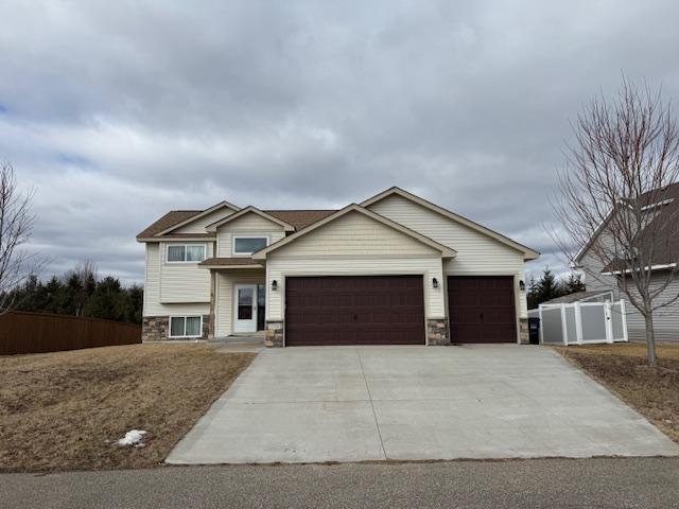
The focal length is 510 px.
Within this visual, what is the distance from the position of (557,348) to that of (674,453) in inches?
310

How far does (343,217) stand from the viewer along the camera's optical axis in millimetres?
16094

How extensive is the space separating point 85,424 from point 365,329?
9.12m

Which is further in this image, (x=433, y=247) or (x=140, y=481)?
(x=433, y=247)

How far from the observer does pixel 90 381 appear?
1038 cm

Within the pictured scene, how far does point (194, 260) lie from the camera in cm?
2156

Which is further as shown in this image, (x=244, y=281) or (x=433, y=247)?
(x=244, y=281)

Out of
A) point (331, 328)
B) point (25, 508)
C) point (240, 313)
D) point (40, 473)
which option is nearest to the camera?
point (25, 508)

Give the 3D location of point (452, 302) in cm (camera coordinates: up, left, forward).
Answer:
(-159, -373, 1678)

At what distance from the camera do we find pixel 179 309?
21547 millimetres

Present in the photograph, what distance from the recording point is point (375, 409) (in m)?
8.46

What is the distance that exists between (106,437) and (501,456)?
5.29m

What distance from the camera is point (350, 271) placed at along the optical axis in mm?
15742

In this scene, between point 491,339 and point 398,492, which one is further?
point 491,339

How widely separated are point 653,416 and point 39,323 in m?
20.1

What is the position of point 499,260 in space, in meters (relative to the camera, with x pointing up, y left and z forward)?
(-0.20, -5.41, 17.22)

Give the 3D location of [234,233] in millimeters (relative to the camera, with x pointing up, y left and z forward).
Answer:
(852, 4302, 20922)

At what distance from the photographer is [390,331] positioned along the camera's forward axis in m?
15.5

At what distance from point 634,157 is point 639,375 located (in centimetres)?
445

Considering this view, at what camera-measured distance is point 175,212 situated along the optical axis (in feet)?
80.2

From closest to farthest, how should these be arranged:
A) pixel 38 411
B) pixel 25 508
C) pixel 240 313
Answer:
pixel 25 508 → pixel 38 411 → pixel 240 313

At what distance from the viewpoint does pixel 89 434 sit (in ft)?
23.4

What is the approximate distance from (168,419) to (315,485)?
3485 millimetres
